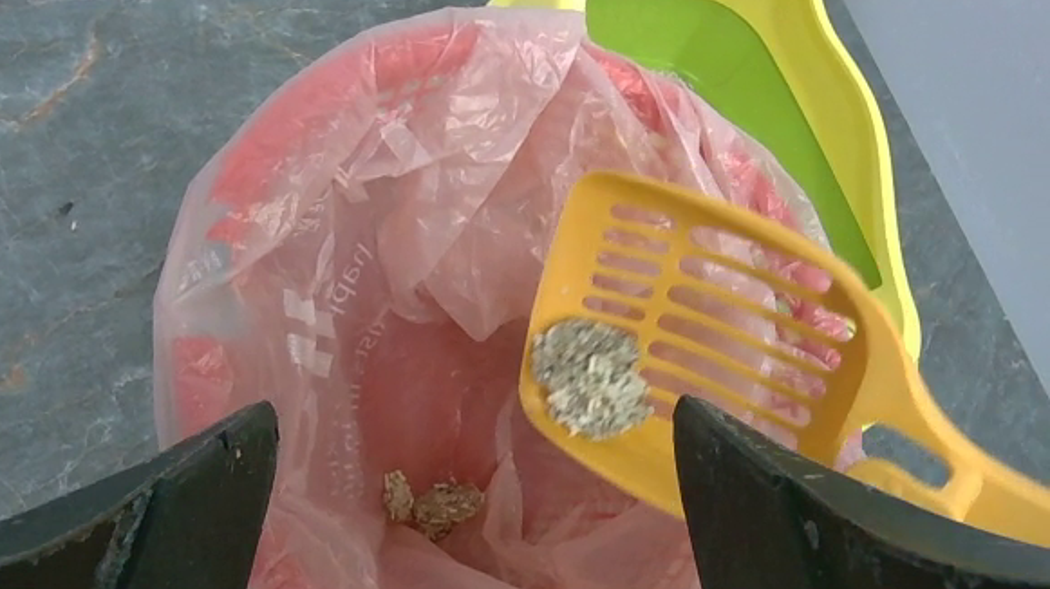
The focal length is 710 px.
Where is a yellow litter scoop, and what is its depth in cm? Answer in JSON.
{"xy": [642, 262], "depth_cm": 23.4}
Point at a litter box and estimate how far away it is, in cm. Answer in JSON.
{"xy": [731, 18], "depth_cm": 56.6}
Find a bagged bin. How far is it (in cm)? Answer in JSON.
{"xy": [356, 253], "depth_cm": 30.9}
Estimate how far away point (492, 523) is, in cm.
38.9
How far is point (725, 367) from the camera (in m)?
0.222
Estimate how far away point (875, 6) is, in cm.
79.9
